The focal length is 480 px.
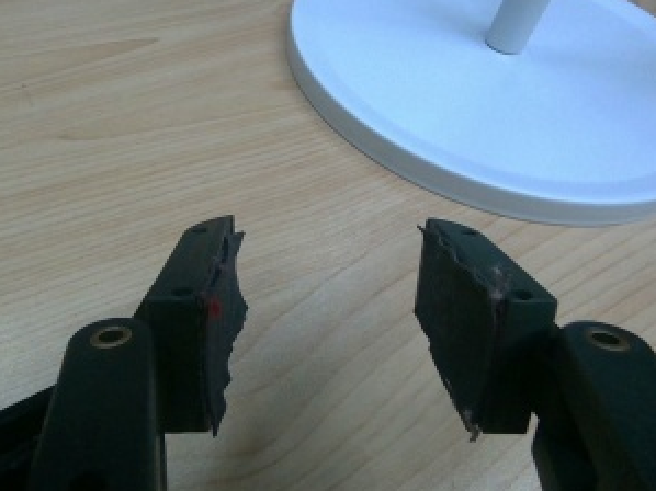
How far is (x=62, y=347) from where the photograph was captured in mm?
128

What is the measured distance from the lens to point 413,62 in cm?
21.7

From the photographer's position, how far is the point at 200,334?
0.238 ft

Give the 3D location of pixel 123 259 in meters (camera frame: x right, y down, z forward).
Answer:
(-0.066, 0.005, 0.148)

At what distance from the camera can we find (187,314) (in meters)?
0.071

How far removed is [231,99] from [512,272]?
0.506 ft

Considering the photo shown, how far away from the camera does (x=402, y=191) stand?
185 mm

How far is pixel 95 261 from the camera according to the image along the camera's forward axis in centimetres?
14.6

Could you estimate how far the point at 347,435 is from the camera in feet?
0.422

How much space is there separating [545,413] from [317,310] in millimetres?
82

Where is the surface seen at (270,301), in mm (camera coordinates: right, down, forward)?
(-18, 17, 148)

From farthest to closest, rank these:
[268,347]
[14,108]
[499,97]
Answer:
[499,97] → [14,108] → [268,347]

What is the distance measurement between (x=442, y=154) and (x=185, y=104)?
10.6cm

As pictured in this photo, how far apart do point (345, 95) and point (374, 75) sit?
0.022 metres

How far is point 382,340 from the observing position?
147 millimetres

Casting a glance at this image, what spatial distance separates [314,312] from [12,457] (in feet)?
0.320

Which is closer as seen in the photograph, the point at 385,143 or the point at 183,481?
the point at 183,481

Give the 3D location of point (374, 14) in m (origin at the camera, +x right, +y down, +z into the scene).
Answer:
(0.022, -0.114, 0.235)

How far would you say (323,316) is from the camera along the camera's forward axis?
14.8cm

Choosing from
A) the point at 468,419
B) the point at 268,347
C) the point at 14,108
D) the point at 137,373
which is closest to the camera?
the point at 137,373

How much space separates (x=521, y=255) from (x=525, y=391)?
103mm

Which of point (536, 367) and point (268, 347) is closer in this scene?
point (536, 367)

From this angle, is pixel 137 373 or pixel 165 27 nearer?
pixel 137 373
